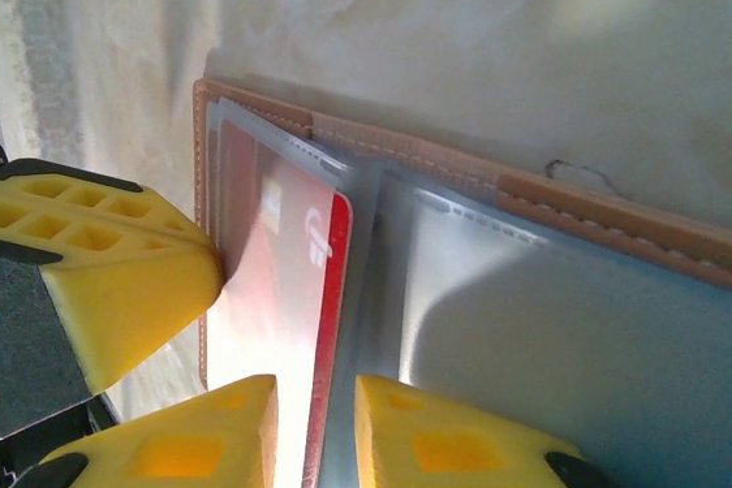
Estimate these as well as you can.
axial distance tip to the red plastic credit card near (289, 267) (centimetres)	3.0
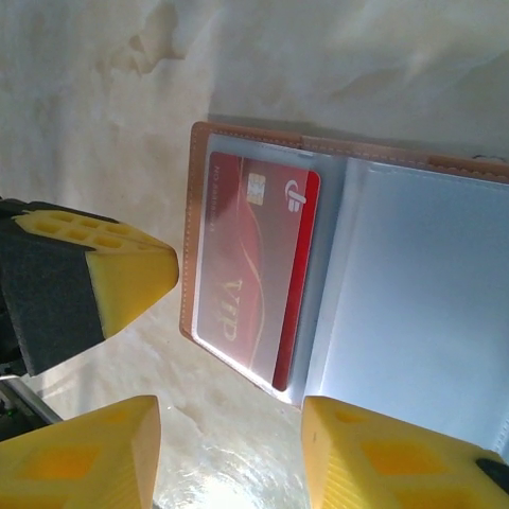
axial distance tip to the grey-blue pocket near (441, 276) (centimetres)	3.2
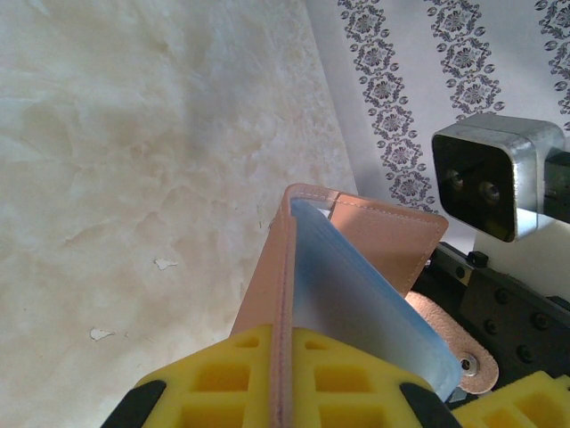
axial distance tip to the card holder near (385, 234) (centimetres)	7.7
